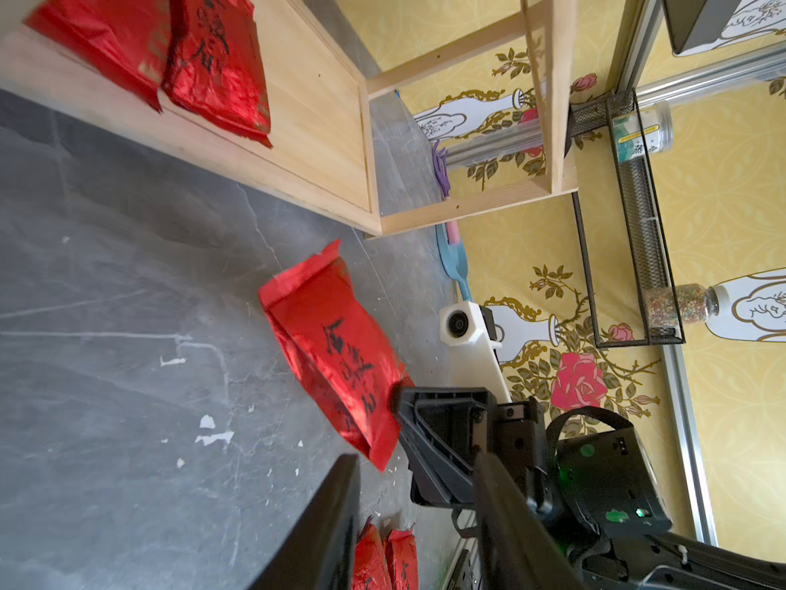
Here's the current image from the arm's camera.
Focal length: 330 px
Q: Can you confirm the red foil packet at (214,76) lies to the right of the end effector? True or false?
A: false
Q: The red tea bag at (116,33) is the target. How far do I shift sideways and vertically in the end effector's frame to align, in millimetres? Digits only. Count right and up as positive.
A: [-125, 115]
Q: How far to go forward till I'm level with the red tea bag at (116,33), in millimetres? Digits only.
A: 107
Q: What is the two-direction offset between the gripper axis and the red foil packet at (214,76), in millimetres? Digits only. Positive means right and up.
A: [-107, 102]
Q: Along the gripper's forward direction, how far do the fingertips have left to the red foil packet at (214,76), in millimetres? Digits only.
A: 145
